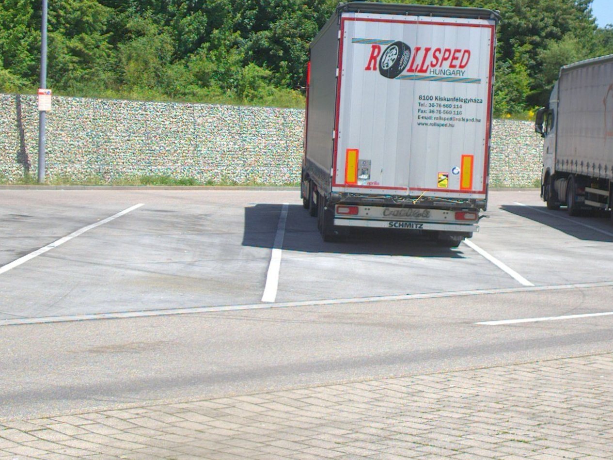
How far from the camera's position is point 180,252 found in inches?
1000

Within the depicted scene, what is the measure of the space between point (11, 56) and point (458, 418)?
145 ft

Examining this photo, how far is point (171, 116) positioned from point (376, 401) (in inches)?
1682

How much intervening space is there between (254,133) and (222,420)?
150ft

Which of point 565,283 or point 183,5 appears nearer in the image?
point 565,283

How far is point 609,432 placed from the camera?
29.9ft

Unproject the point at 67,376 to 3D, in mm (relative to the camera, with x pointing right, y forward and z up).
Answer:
(-1684, 11715, -1025)

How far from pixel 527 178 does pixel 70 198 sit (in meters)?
27.6

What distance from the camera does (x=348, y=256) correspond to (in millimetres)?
26002

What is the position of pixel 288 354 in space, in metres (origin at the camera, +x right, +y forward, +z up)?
(-0.14, 13.46, -1.00)

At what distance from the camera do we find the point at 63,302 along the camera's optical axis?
59.0 feet

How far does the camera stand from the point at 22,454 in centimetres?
796

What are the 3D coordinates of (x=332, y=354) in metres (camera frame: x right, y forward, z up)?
(0.21, 13.53, -1.00)

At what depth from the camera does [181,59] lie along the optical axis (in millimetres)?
55753

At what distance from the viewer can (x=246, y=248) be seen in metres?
26.8

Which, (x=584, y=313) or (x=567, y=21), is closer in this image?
(x=584, y=313)

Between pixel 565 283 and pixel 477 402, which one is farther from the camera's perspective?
pixel 565 283

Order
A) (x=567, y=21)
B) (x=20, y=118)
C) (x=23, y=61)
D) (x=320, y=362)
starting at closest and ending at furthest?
1. (x=320, y=362)
2. (x=20, y=118)
3. (x=23, y=61)
4. (x=567, y=21)

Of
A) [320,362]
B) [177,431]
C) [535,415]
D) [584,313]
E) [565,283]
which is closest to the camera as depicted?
[177,431]

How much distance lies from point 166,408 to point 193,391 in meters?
1.81

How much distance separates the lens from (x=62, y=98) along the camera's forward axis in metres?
47.8

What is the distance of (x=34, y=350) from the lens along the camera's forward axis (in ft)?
44.8

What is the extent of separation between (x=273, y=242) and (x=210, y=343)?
14367mm
